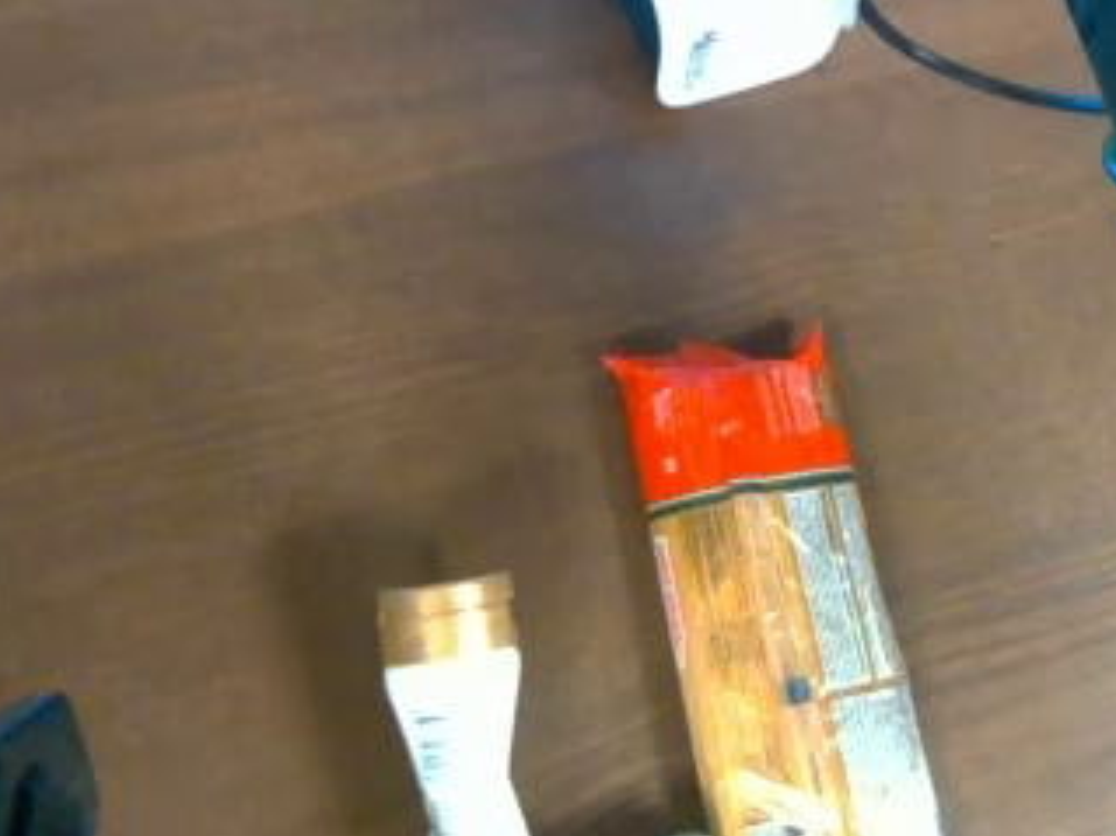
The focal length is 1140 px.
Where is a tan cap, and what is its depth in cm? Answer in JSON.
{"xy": [449, 620], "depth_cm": 38.9}
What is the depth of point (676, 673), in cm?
44.7
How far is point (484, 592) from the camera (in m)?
0.40
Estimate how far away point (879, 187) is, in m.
0.53
